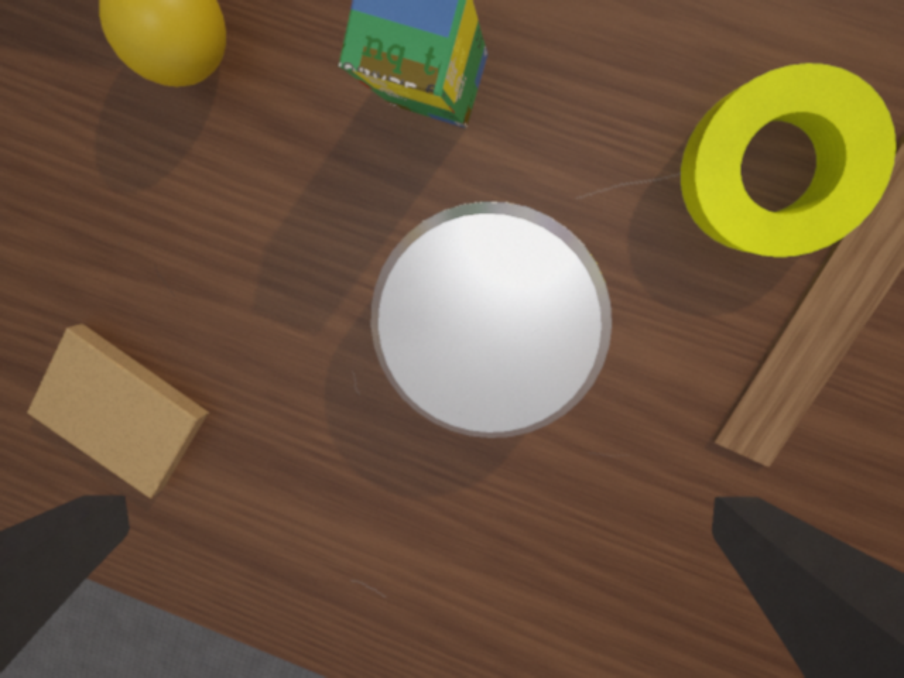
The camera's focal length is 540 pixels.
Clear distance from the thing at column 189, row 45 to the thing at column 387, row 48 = 6.2cm
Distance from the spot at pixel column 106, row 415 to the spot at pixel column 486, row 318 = 18.6cm
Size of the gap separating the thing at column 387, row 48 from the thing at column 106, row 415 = 15.9cm
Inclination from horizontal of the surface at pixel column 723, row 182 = 0°
